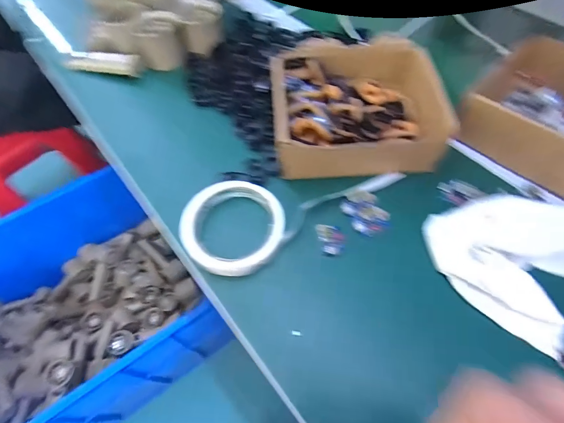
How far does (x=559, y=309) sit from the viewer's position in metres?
0.261

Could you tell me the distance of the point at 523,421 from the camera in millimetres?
89

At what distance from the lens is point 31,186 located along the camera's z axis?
1.206 meters

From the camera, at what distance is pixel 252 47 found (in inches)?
17.50

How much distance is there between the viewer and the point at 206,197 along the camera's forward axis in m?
0.319

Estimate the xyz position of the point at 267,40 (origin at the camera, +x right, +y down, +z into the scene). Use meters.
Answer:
(-0.021, -0.237, 0.452)

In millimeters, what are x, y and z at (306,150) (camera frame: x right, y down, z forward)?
(24, -61, 330)

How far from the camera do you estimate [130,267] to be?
907 mm

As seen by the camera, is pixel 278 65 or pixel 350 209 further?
pixel 278 65

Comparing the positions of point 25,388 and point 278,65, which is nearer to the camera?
point 278,65

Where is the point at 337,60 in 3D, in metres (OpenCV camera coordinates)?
(0.065, -0.178, 0.383)

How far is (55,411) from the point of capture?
0.581 m

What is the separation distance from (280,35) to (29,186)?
1198 millimetres

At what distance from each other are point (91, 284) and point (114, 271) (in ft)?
0.288

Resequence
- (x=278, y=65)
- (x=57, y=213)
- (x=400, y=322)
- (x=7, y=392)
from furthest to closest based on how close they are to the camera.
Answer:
(x=57, y=213)
(x=7, y=392)
(x=278, y=65)
(x=400, y=322)

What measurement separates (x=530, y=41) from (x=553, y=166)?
0.534ft

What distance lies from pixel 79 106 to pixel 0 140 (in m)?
0.479

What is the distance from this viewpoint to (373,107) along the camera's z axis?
0.371 meters

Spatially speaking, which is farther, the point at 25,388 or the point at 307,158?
the point at 25,388

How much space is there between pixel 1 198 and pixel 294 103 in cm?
91.9

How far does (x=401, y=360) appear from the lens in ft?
0.990

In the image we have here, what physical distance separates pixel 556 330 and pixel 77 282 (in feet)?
3.388

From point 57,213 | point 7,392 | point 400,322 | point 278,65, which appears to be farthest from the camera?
point 57,213
